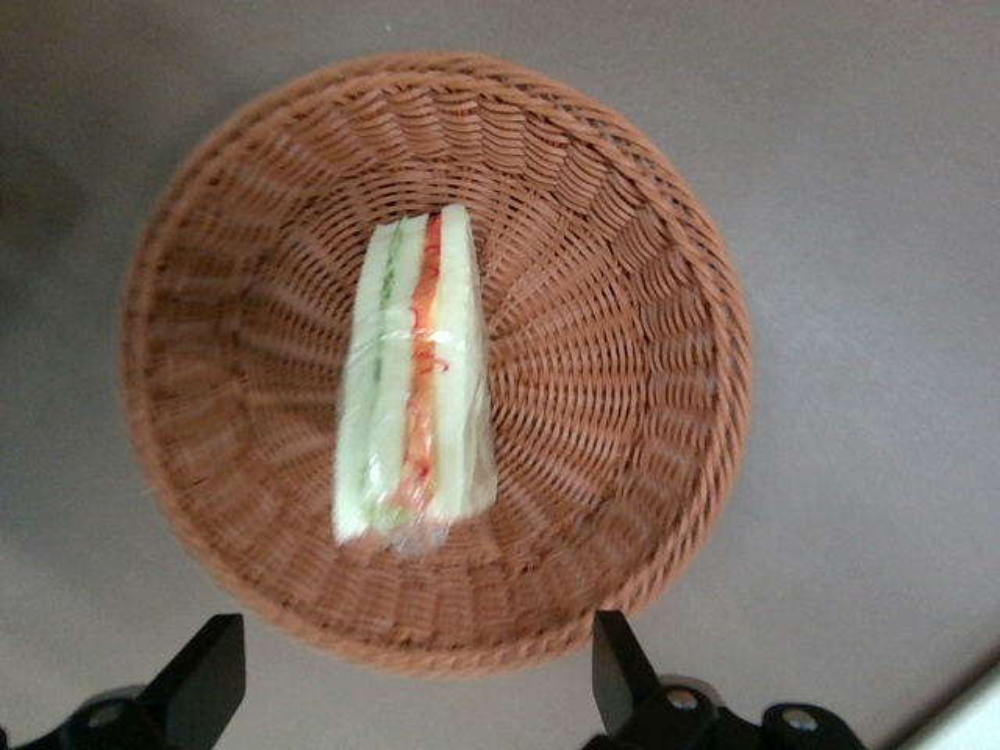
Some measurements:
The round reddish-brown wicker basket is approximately 28.8 centimetres in width.
